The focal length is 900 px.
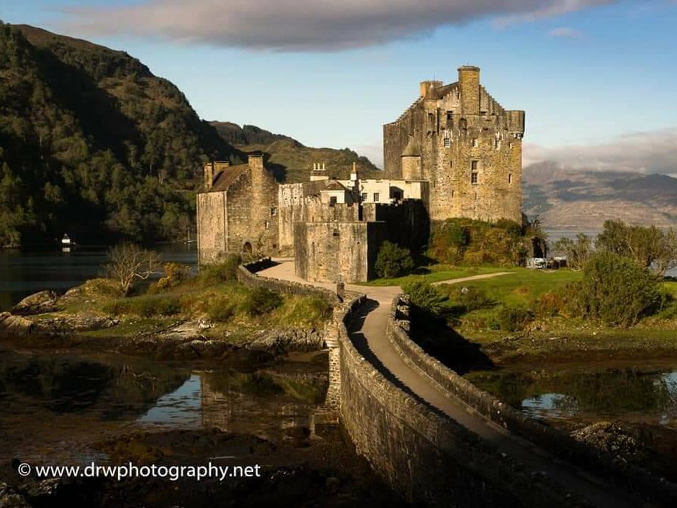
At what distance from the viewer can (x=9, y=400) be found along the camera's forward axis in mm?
32290

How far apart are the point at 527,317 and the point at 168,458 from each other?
24474mm

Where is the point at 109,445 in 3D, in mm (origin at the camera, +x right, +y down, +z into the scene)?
(-6680, 5571, 26100)

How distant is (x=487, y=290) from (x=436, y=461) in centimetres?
2992

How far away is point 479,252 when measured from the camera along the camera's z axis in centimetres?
5741

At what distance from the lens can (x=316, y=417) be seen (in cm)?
2964

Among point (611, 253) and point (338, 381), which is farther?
point (611, 253)

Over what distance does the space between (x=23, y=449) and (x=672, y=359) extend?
1095 inches

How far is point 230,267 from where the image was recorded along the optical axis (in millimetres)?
59056

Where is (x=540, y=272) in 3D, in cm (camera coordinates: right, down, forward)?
(1198, 112, 5315)

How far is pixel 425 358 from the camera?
2560 centimetres

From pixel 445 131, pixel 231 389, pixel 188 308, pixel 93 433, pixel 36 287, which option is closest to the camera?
pixel 93 433

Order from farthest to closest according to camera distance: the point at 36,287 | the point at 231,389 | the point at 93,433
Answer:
the point at 36,287 → the point at 231,389 → the point at 93,433

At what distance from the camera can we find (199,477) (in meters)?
22.7

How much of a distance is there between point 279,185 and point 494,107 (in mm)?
17345

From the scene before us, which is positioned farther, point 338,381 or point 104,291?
point 104,291

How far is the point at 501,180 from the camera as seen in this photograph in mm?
60307

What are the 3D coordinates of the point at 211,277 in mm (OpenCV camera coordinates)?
(-8263, 1550, 58091)

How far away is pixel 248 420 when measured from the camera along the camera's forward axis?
1154 inches

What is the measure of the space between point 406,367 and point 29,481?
1057 cm

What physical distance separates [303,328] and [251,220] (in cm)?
2629

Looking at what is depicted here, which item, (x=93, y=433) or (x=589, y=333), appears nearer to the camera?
(x=93, y=433)

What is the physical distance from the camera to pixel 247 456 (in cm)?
2473
